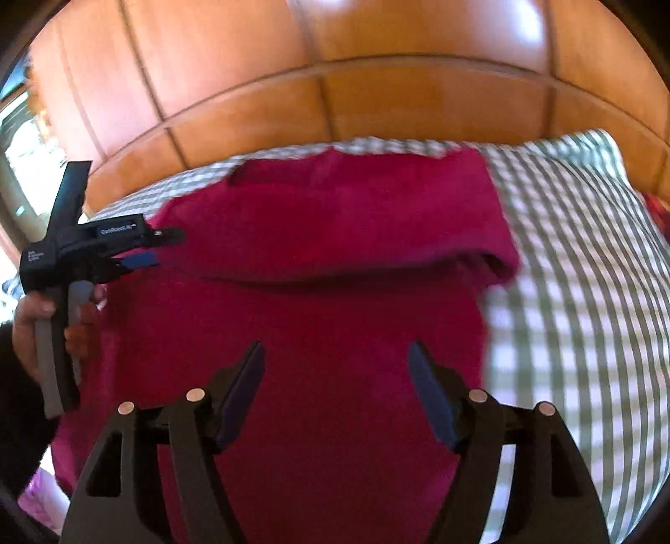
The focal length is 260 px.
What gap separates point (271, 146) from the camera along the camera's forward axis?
46.1cm

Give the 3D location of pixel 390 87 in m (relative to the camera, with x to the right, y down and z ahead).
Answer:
(0.094, -0.310, 0.319)

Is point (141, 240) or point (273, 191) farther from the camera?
point (273, 191)

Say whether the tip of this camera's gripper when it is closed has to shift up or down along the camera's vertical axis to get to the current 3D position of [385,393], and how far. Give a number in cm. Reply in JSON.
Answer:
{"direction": "down", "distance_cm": 3.4}

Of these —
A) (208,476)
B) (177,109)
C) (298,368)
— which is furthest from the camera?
(177,109)

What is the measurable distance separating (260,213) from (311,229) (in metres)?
0.061

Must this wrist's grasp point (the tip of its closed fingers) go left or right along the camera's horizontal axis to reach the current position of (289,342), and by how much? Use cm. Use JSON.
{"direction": "left", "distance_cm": 3.2}

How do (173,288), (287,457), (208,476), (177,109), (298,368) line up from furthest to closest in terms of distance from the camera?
1. (177,109)
2. (173,288)
3. (298,368)
4. (287,457)
5. (208,476)

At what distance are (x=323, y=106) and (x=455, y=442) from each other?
0.477m

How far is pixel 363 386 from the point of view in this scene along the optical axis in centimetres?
15.0

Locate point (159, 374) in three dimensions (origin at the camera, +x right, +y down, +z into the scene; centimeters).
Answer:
(-15.2, 8.4, 17.3)

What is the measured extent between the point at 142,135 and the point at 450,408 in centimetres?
77.4

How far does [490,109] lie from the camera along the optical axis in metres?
0.291

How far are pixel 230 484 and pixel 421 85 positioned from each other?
1.711 feet

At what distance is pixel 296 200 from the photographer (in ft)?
0.847

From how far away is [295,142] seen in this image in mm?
446

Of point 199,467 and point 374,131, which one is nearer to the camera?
point 199,467

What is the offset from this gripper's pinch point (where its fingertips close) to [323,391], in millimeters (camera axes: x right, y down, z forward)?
(-8, 36, 22)

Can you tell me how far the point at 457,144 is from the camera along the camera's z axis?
355mm

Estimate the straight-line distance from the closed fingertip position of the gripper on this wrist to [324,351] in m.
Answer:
0.043

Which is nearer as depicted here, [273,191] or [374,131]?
[273,191]

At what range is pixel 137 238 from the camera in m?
0.177

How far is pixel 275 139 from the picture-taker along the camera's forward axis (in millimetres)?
449

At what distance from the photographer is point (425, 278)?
18.9 cm

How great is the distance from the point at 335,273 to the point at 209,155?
50.3 centimetres

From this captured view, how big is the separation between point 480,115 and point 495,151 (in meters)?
0.068

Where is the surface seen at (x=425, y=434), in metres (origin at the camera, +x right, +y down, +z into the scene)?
(0.054, 0.091, 0.121)
